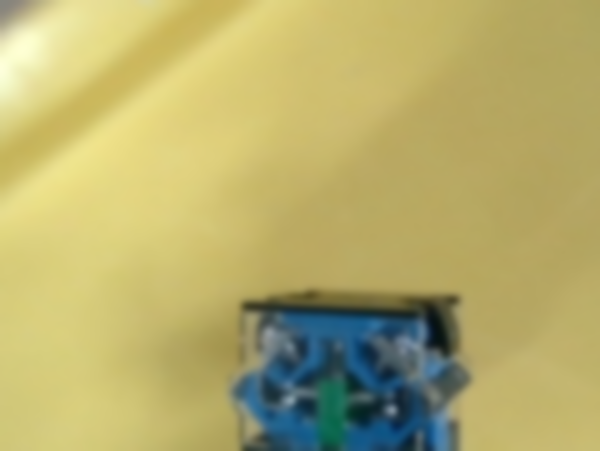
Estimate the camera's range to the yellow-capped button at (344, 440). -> The yellow-capped button at (344, 440) sits about 11.5 centimetres away.
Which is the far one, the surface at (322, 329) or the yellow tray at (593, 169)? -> The yellow tray at (593, 169).
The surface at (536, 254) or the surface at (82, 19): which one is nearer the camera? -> the surface at (82, 19)
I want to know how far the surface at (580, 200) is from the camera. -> It's 19.8 centimetres away.
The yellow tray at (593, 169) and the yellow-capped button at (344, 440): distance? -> 12.2 centimetres
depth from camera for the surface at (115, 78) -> About 16.5 centimetres from the camera.
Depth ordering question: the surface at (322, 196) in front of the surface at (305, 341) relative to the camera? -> nope
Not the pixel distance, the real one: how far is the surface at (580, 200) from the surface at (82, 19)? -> roughly 13.6 centimetres
